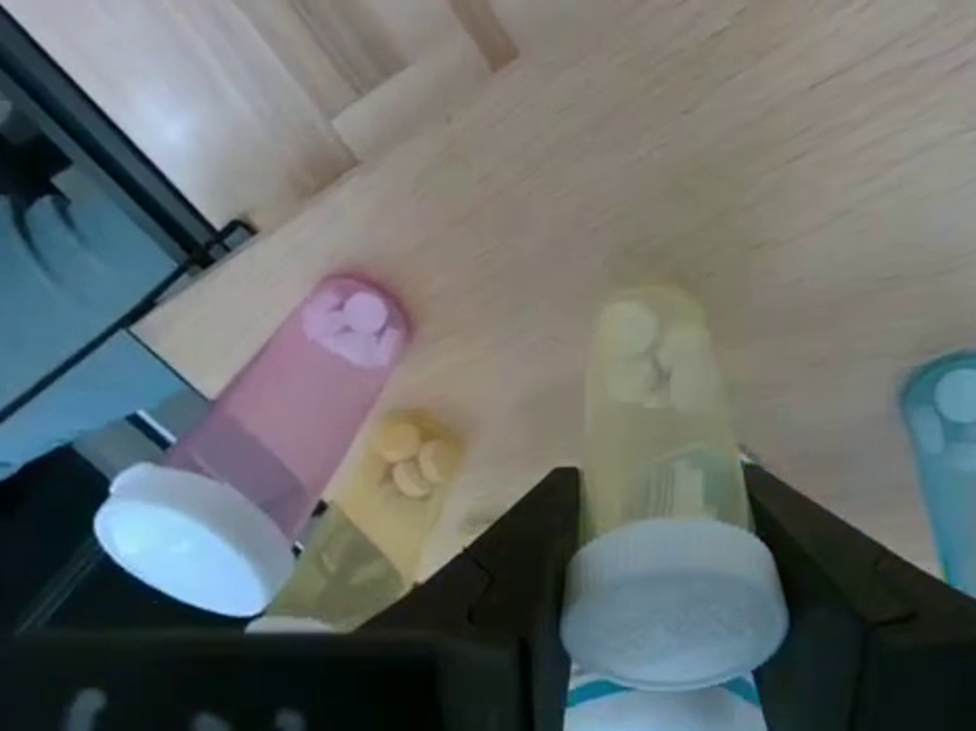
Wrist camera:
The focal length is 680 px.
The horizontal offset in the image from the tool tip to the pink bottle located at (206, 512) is 6.2 cm left.
